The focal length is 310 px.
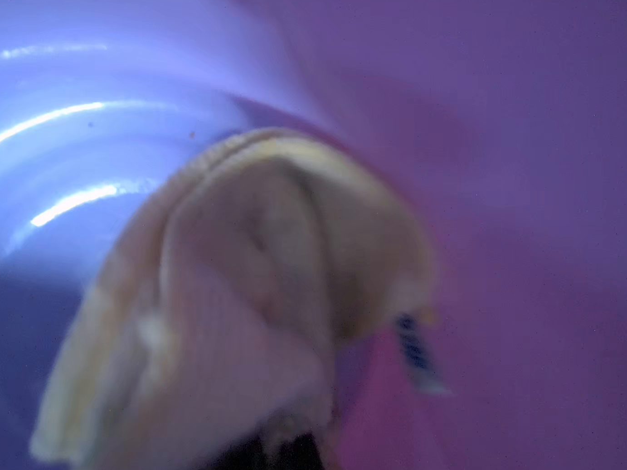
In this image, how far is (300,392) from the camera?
8.1 cm

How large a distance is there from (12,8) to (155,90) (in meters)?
0.034

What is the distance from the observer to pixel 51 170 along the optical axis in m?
0.077

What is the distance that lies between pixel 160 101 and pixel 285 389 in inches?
3.15

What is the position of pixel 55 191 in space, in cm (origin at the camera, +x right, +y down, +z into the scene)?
(-7.4, -1.2, 7.9)

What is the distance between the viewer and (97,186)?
82mm

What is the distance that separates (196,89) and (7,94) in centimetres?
4.8

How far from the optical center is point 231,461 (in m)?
0.065

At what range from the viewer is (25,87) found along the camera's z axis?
0.068 m

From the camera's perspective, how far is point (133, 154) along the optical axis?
0.270 ft

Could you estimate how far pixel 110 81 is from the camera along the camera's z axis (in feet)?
0.244

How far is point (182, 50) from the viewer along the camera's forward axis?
3.03 inches

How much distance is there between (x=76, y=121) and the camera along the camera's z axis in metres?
0.075

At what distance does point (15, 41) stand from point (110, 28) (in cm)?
2.2

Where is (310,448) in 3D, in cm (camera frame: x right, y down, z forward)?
(-0.1, 4.4, 7.0)

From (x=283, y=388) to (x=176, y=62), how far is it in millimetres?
85

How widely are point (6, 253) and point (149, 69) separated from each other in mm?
66

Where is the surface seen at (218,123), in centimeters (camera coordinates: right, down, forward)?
(-2.8, -3.1, 8.7)
